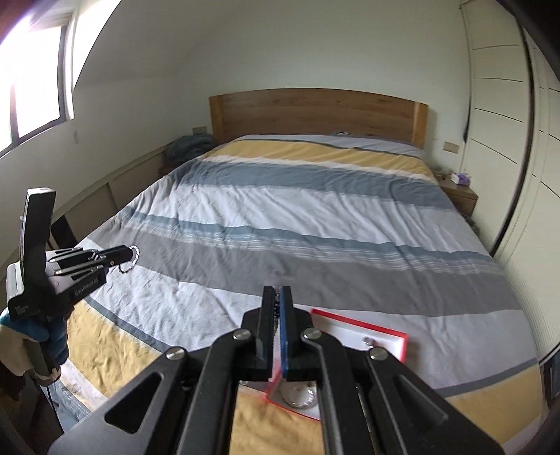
does pixel (445, 289) sit closer to the lens than pixel (310, 229) does
Answer: Yes.
What distance separates pixel (442, 234) from the camera?
Answer: 63.4 cm.
For my depth test, please say which of pixel (136, 98) and pixel (157, 298) is the farther object.
Answer: Pixel (136, 98).
